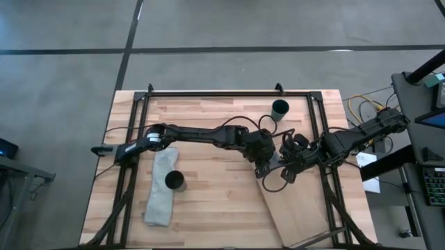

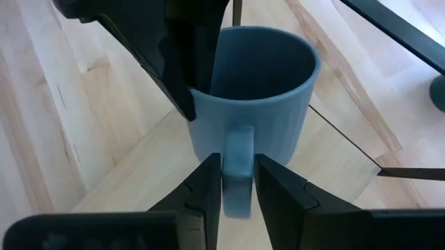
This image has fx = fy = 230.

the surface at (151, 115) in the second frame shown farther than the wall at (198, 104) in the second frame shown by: 6.6 inches
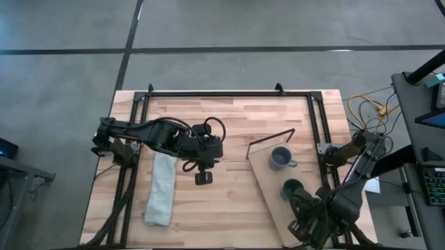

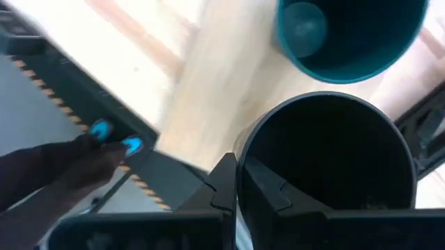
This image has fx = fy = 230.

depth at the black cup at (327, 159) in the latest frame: 5.5 inches
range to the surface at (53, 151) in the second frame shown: 11.3 inches
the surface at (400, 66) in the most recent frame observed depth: 10.6 inches
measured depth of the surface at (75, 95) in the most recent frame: 45.1 inches
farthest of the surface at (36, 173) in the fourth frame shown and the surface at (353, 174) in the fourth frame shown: The surface at (36, 173) in the fourth frame shown
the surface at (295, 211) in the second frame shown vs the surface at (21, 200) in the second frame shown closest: The surface at (295, 211) in the second frame shown
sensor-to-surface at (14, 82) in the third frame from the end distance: 12.1 inches
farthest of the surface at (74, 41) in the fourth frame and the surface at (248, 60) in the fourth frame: The surface at (74, 41) in the fourth frame
